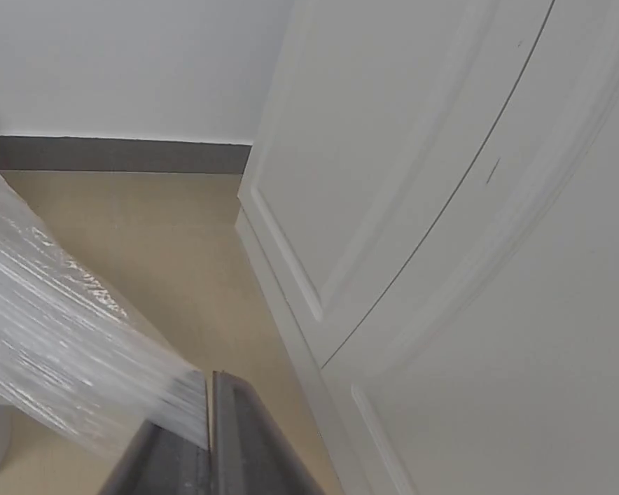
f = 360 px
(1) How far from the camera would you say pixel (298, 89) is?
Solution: approx. 20.4in
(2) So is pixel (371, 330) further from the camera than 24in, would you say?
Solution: no
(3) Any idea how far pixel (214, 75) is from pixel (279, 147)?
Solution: approx. 12.2in
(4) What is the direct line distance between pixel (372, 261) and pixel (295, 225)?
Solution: approx. 6.8in
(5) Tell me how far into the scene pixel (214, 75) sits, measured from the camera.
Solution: approx. 28.9in
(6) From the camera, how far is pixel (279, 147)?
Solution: approx. 23.0in
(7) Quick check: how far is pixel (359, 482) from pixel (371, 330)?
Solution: approx. 8.5in
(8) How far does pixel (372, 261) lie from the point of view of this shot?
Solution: approx. 16.6in
